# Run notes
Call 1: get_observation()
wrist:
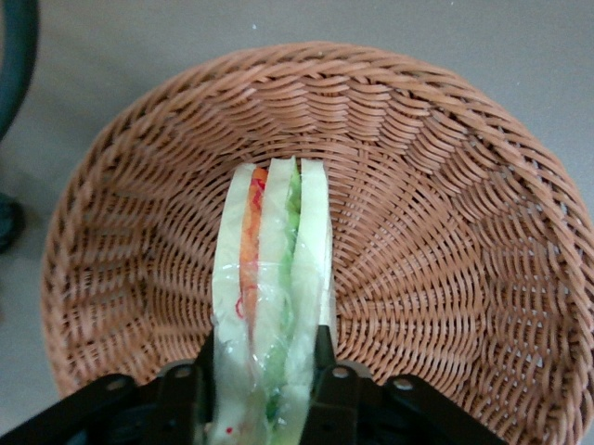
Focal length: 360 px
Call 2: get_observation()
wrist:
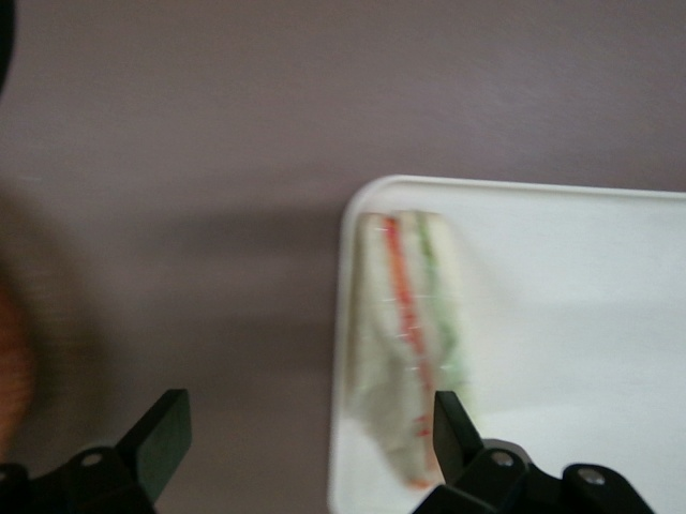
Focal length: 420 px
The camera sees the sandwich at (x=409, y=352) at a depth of 26.4 cm.
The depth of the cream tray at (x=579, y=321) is 26.4 cm.
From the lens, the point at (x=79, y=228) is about 29.0 cm away.
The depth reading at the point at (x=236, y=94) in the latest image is 25.8 cm.
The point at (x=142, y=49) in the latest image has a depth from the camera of 25.8 cm.
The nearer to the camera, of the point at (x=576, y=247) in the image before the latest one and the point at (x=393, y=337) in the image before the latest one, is the point at (x=576, y=247) in the image before the latest one.
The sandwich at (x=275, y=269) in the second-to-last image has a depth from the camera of 14.4 cm.
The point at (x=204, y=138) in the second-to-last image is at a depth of 19.9 cm.
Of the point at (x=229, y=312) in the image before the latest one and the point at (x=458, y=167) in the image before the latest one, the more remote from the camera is the point at (x=458, y=167) in the image before the latest one.
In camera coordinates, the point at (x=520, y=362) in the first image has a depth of 19.7 cm.
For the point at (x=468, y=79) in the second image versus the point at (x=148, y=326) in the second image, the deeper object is the point at (x=148, y=326) in the second image.
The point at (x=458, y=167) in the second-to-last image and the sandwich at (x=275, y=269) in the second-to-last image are 11.0 cm apart.
